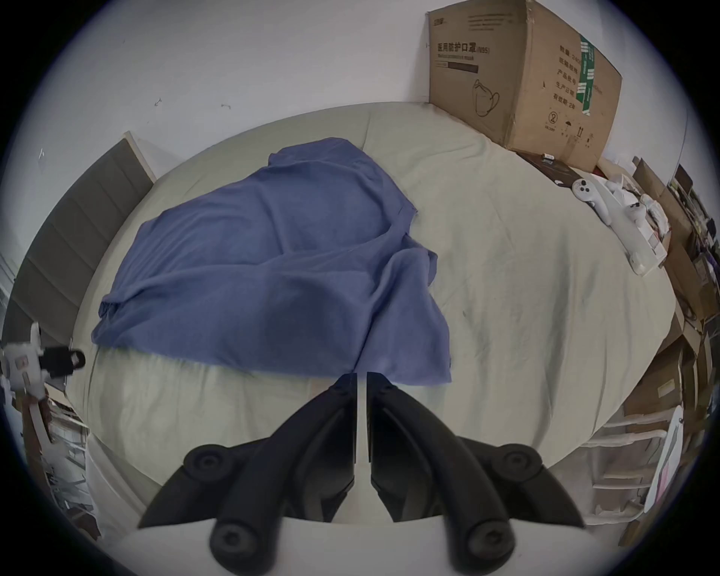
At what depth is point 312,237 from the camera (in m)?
0.252

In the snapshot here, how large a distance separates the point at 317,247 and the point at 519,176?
1.418 feet

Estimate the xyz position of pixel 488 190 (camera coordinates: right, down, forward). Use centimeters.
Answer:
(21.6, -16.3, 29.0)

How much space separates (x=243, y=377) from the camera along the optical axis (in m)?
0.177

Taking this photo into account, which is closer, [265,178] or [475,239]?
[475,239]

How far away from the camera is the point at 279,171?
0.335 m

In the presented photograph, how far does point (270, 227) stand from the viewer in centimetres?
27.1

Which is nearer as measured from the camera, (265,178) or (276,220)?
(276,220)

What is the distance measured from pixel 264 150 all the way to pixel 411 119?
45.1cm

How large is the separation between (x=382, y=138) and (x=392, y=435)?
0.534 metres

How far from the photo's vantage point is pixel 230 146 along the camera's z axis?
595mm

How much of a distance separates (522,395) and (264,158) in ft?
2.124

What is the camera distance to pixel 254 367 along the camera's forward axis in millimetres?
173

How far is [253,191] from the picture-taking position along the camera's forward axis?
0.324m

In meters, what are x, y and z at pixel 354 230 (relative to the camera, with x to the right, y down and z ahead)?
(-0.007, -0.071, 0.253)

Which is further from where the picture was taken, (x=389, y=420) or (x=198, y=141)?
(x=198, y=141)

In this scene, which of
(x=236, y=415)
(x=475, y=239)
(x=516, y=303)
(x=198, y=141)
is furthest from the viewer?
(x=198, y=141)

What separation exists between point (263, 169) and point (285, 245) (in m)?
0.232

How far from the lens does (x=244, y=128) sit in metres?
0.706

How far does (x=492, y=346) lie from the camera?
0.168 meters

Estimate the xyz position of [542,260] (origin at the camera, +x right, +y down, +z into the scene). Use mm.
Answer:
(241, -37, 212)

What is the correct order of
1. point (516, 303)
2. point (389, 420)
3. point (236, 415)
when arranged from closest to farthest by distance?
1. point (389, 420)
2. point (236, 415)
3. point (516, 303)

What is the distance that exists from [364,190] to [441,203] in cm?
11.3
